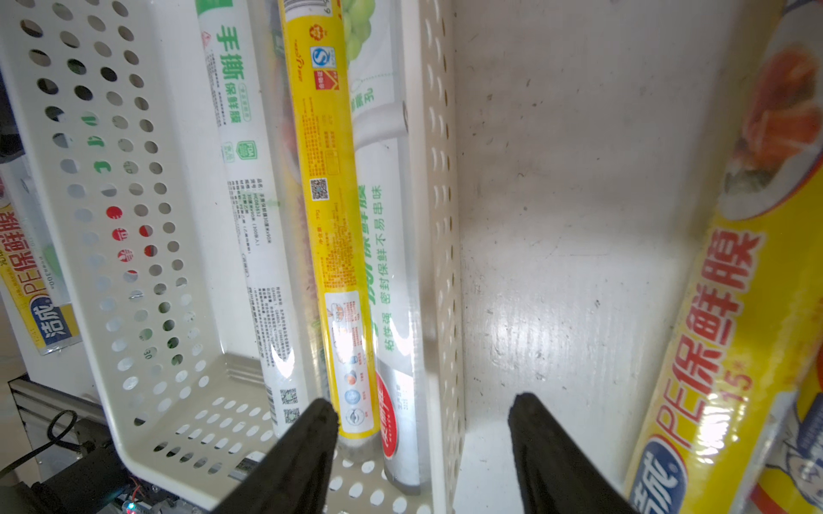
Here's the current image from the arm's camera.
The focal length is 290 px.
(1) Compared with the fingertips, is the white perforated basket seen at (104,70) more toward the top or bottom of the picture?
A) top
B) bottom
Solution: A
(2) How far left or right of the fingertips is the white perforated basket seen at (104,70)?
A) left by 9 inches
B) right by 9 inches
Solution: A
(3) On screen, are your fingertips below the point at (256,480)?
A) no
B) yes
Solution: A
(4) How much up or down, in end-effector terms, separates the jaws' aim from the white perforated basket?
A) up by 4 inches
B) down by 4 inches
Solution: A
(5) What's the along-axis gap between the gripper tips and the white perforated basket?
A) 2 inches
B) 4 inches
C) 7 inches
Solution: C
